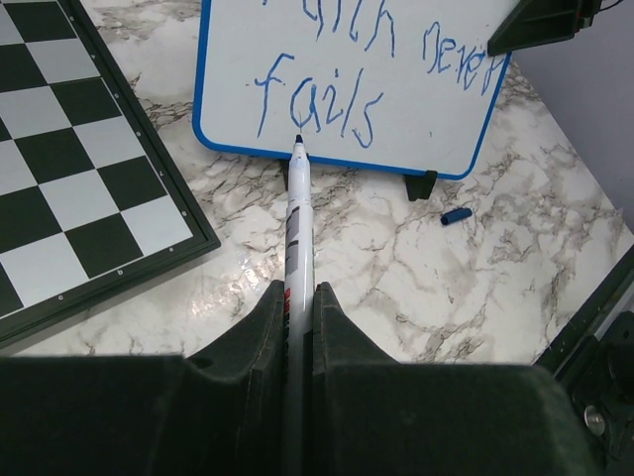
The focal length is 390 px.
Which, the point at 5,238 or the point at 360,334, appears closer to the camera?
the point at 360,334

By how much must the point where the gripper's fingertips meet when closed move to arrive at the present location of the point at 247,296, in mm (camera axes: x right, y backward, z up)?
(-50, -155, -23)

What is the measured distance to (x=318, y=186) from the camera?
0.372 m

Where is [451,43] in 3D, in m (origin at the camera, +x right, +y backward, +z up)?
(0.120, -0.351, 0.182)

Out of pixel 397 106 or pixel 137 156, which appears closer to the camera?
pixel 137 156

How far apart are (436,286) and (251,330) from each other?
32.7 cm

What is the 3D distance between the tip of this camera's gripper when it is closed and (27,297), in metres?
0.182

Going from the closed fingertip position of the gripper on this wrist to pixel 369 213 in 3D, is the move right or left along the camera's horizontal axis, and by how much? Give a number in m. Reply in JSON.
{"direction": "right", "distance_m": 0.055}

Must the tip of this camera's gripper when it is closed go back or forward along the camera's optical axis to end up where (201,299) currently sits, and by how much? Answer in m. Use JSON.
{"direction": "forward", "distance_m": 0.139}

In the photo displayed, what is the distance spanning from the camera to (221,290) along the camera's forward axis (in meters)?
0.297

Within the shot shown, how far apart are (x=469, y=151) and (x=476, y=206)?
0.264 ft

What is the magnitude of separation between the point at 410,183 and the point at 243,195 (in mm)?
184

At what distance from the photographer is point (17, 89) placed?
26.2 centimetres

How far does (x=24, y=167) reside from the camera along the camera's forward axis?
9.73 inches

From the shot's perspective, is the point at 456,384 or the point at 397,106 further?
the point at 397,106

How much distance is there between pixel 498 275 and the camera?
438 millimetres

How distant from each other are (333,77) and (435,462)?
0.329 m

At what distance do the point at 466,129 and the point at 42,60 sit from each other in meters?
0.371

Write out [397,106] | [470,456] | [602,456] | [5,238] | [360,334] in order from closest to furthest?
[470,456]
[360,334]
[5,238]
[397,106]
[602,456]

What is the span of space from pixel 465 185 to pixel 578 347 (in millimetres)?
234

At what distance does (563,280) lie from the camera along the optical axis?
48.8cm

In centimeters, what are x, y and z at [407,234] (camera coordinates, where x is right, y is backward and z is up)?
(9.1, -40.0, 0.8)

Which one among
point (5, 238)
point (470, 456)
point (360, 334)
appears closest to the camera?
point (470, 456)

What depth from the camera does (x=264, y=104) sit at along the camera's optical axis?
12.22 inches

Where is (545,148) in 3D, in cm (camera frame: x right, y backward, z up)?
(34.3, -58.4, 14.3)

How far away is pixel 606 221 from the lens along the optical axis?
58.6 cm

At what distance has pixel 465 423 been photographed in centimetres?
3.1
